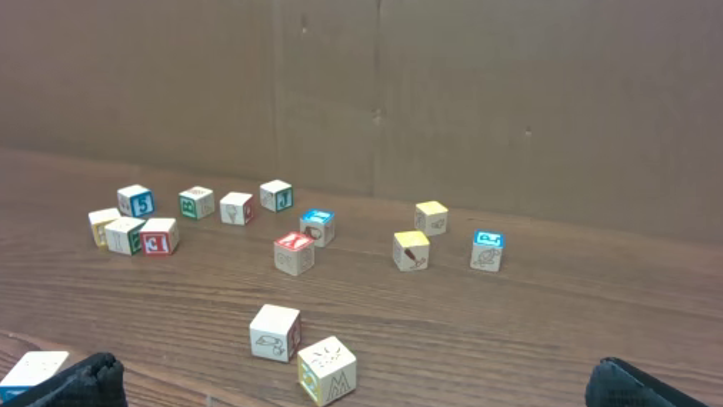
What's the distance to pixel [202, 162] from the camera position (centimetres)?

73.6 centimetres.

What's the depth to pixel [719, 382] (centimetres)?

34.3 centimetres.

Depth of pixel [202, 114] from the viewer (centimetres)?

70.1 centimetres.

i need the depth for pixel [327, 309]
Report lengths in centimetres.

41.7 centimetres.

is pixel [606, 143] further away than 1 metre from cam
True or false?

False.

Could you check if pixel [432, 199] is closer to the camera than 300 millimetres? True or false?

False.

